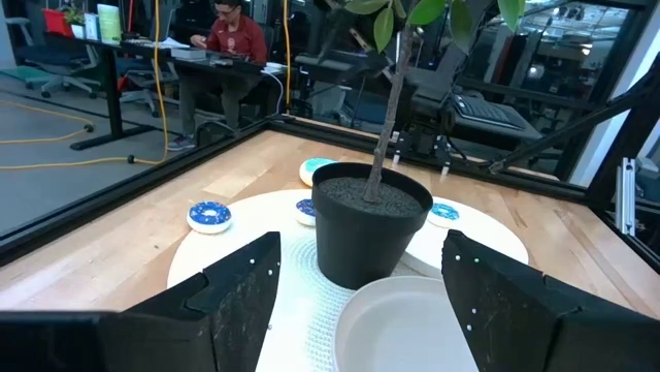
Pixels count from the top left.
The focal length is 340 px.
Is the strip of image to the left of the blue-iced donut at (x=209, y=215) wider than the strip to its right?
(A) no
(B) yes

(A) no

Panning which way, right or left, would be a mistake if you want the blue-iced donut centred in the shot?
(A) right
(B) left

(A) right

